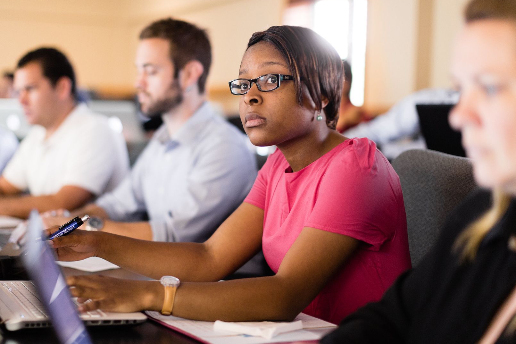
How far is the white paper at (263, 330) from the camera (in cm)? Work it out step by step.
Endpoints: (213, 328), (302, 328)
Physical size: about 13.5 cm
Apparent size = 302 - 213 = 89 px
Focal length: about 620 px
Depth = focal length * physical size / apparent size = 620 * 13.5 / 89 = 94.0 cm
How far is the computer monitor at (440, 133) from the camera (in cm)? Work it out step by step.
Endpoints: (416, 104), (465, 156)
Physical size: about 22.3 cm
Apparent size = sqrt((465 - 416)^2 + (156 - 104)^2) = 71 px
Depth = focal length * physical size / apparent size = 620 * 22.3 / 71 = 194.7 cm
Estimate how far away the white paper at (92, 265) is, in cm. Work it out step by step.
Endpoints: (57, 262), (119, 267)
Physical size: about 14.1 cm
Apparent size = sqrt((119 - 57)^2 + (267 - 262)^2) = 62 px
Depth = focal length * physical size / apparent size = 620 * 14.1 / 62 = 141.0 cm
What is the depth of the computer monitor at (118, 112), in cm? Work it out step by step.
Endpoints: (95, 100), (141, 140)
Physical size: about 42.2 cm
Apparent size = sqrt((141 - 95)^2 + (140 - 100)^2) = 61 px
Depth = focal length * physical size / apparent size = 620 * 42.2 / 61 = 428.9 cm
